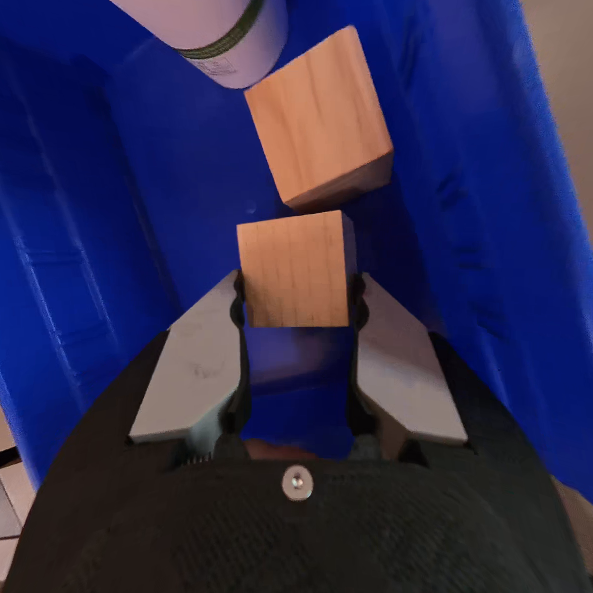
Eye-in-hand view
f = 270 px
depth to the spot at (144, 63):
7 inches
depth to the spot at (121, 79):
8 inches
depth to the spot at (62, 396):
6 inches
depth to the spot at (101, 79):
8 inches
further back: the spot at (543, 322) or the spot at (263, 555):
The spot at (543, 322)
